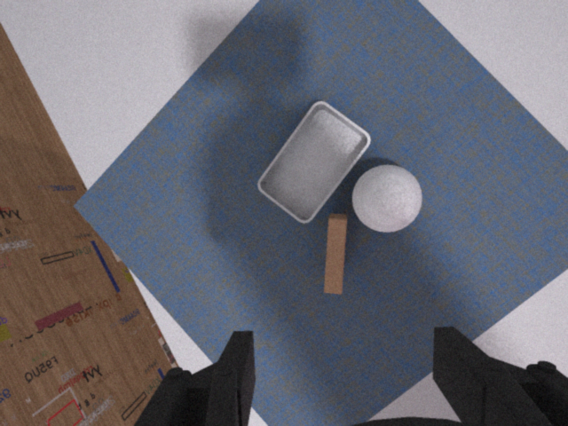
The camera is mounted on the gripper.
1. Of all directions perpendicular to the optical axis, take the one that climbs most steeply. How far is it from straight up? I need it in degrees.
80
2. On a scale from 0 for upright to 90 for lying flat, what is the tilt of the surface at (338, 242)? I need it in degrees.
90
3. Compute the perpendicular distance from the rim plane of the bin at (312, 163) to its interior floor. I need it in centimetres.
2
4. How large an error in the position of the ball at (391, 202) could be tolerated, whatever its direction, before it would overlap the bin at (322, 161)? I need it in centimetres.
1
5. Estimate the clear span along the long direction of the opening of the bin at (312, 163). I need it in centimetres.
8
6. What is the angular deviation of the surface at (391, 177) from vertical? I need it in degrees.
51
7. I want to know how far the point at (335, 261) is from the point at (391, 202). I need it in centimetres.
6
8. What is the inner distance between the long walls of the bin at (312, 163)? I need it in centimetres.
5
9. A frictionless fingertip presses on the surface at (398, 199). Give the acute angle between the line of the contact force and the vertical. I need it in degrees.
12
